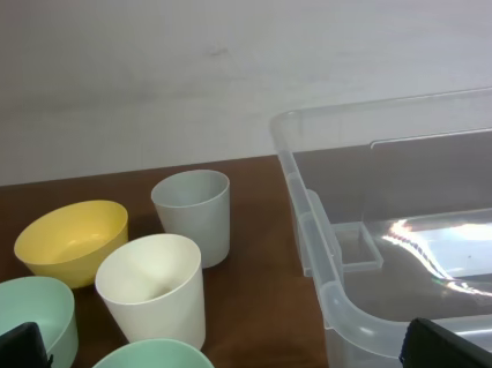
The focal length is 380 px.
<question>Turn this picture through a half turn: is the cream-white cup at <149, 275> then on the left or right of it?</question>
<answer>Right.</answer>
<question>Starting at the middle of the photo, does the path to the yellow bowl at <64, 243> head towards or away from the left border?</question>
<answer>Towards.</answer>
